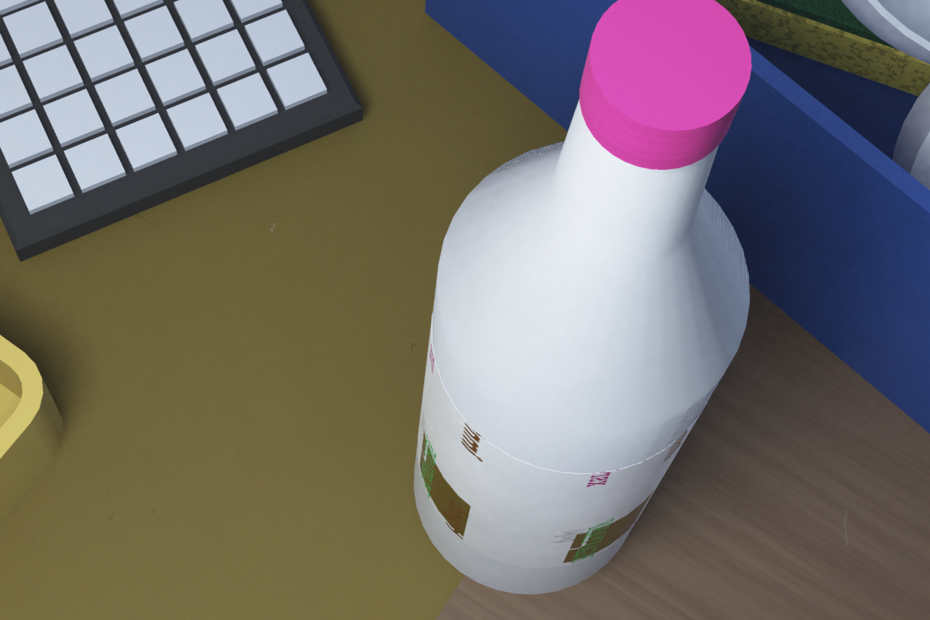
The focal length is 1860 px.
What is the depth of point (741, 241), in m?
0.634
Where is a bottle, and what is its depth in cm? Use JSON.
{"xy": [585, 309], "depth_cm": 40.7}
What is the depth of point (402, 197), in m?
0.658
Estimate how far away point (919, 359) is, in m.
0.604
